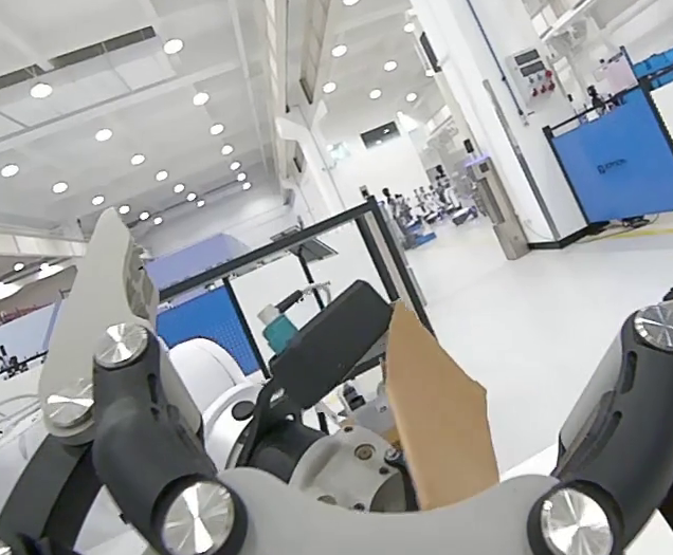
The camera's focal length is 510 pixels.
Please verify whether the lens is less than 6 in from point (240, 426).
No
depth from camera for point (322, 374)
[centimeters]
I'd say 25.9 cm.
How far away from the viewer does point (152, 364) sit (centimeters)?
9.0 cm, roughly.
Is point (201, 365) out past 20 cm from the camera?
Yes
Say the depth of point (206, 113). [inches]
240.4 in.
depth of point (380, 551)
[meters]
0.063 m or so.
